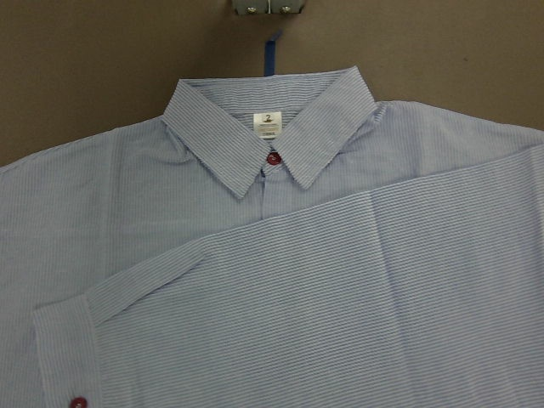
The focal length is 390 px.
**Where along the depth axis is the spot at pixel (470, 36), counting from the camera? Answer in cm.**
~37.4 cm

**Where along the depth axis is the spot at pixel (126, 303), counting from the camera? Answer in cm.**
~32.9 cm

**Where along the depth axis is the spot at pixel (99, 252), counting from the camera? Answer in cm.**
~33.9 cm

**Where along the depth axis is the spot at pixel (373, 245), counting from the camera? Answer in cm.**
~33.5 cm

**Where along the depth axis is the spot at pixel (354, 314), counting from the camera? Answer in cm.**
~32.3 cm

**Where along the depth axis is the spot at pixel (490, 228), counting from the camera? Answer in cm.**
~33.5 cm

**i need the depth for the spot at pixel (130, 343)
Answer in cm.**
~32.0 cm

**Tell me how far it is between the spot at pixel (130, 343) and the spot at pixel (490, 228). Answer in cm.**
~31.7 cm

